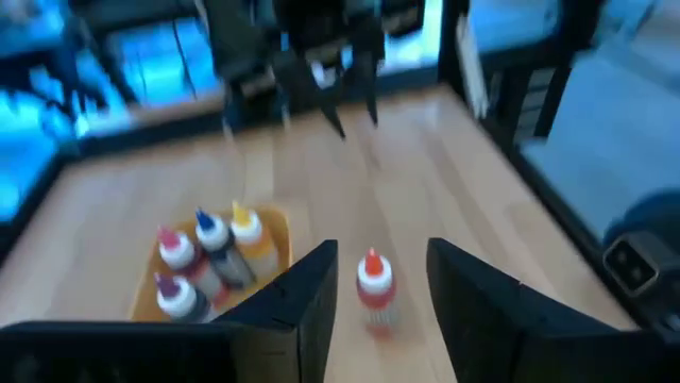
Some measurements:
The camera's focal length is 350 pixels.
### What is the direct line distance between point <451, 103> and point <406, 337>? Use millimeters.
424 mm

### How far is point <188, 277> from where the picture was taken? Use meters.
0.335 m

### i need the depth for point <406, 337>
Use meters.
0.343 m

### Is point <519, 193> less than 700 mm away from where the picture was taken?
yes

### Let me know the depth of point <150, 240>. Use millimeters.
464 mm

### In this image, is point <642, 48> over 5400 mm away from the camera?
no

